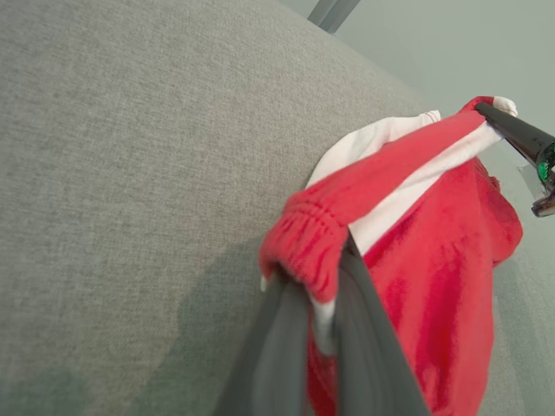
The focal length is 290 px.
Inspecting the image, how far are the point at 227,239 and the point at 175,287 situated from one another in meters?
0.030

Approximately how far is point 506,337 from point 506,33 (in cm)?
69.7

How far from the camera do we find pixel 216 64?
0.181 meters

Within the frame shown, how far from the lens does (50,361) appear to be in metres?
0.096

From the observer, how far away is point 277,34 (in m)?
0.238

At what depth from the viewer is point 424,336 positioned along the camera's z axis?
169 mm

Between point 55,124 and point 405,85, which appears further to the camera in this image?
point 405,85

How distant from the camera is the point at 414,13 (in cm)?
55.7

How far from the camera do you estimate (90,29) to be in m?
0.147

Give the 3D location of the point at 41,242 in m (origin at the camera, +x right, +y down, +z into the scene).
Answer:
(-0.081, 0.012, 0.106)

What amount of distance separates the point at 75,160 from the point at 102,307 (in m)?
0.059

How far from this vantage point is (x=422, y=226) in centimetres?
20.0

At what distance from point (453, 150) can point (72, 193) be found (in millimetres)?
240

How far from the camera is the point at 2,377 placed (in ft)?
0.294

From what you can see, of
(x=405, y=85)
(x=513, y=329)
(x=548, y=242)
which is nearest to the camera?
(x=513, y=329)

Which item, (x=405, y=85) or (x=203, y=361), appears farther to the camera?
(x=405, y=85)

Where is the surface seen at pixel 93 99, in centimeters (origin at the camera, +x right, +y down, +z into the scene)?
(-8.2, -4.8, 13.3)

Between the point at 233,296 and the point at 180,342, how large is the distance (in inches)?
1.05

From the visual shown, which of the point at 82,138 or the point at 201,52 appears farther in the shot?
the point at 201,52

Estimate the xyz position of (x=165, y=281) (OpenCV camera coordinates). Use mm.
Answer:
(-44, 29, 120)

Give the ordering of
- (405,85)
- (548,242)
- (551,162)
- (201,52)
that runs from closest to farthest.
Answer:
1. (201,52)
2. (551,162)
3. (405,85)
4. (548,242)

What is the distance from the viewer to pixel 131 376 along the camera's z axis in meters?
0.105

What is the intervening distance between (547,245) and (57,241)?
58.0 centimetres
